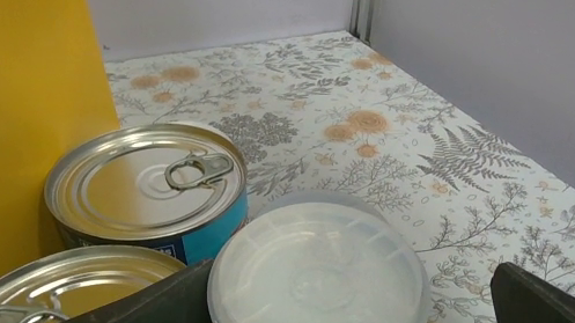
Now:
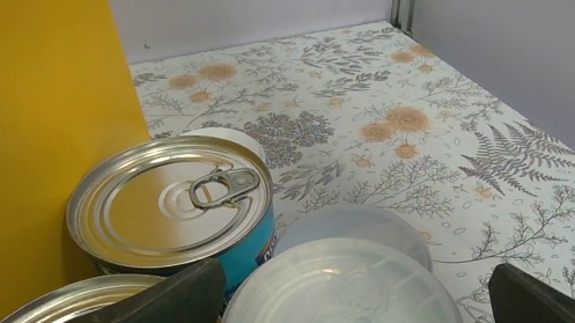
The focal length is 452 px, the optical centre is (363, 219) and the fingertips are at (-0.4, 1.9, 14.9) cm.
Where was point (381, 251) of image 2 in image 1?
[352, 215]
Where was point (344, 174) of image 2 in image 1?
[308, 171]
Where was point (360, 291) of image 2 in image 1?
[334, 249]
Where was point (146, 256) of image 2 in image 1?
[124, 230]
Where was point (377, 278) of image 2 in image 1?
[349, 238]
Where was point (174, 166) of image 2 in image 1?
[150, 151]
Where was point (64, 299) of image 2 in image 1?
[46, 269]
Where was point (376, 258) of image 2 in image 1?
[348, 220]
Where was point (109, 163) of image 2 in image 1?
[87, 146]
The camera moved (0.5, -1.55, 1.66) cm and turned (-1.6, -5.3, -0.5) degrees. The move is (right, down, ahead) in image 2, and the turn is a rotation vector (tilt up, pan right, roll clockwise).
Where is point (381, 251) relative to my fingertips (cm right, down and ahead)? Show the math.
Same point in image 1: (352, 215)
Lens distortion: small
With the camera's turn undone = (352, 215) rotated by (1.6, 5.3, 0.5) degrees = (394, 202)
Parallax in y = 202 − 251 = -49 px
Pixels from centre = 202 − 219 = -17 px
Depth = (focal length × move down − pixels from centre × move ahead) / parallax = (452 × (-1.55) − (-17) × 1.66) / (-49) = (-700.6 − (-28.22)) / (-49) = -672.38 / (-49) = 13.7 cm
Right of the camera = (x − centre x) × depth / focal length = (381 − 363) × 13.7 / 452 = 0.5 cm
Down from the camera = (y − centre y) × depth / focal length = (251 − 219) × 13.7 / 452 = 1.0 cm
Offset = (right, down, depth) − fingertips = (0.5, 1.0, 13.7) − (-0.4, 1.9, 14.9) = (0.9, -0.9, -1.2) cm
Between the fingers? maybe
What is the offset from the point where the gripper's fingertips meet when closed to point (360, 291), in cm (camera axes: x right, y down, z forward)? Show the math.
Same point in image 1: (334, 249)
Lens distortion: small
With the camera's turn undone = (334, 249) rotated by (1.6, 5.3, 0.5) degrees = (376, 236)
Parallax in y = 236 − 291 = -55 px
Pixels from centre = 236 − 219 = 17 px
Depth = (focal length × move down − pixels from centre × move ahead) / parallax = (452 × (-1.55) − 17 × 1.66) / (-55) = (-700.6 − 28.22) / (-55) = -728.82 / (-55) = 13.3 cm
Right of the camera = (x − centre x) × depth / focal length = (360 − 363) × 13.3 / 452 = -0.1 cm
Down from the camera = (y − centre y) × depth / focal length = (291 − 219) × 13.3 / 452 = 2.1 cm
Offset = (right, down, depth) − fingertips = (-0.1, 2.1, 13.3) − (-0.4, 1.9, 14.9) = (0.3, 0.2, -1.6) cm
Between the fingers? maybe
